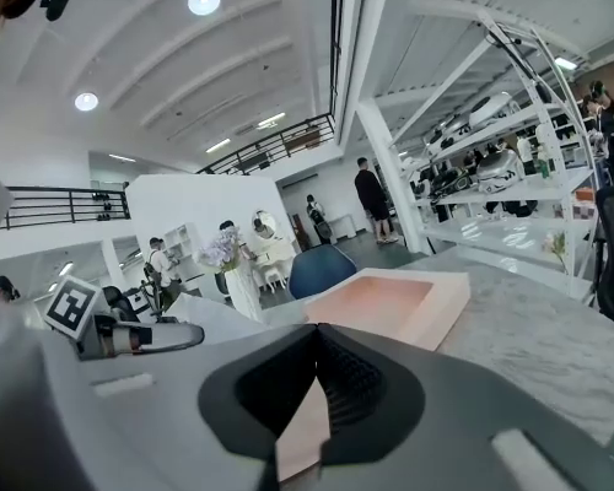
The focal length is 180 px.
Work out how far point (294, 282) is from the camera's viewpoint. I need it in feet.
Roughly 3.9 ft from the viewpoint.
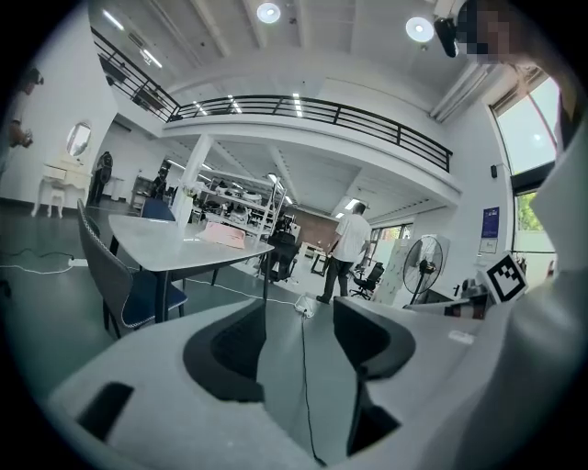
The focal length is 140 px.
Work out how far point (392, 301) is from the camera's viewpoint. I need it in feet.
Roughly 7.8 ft from the viewpoint.
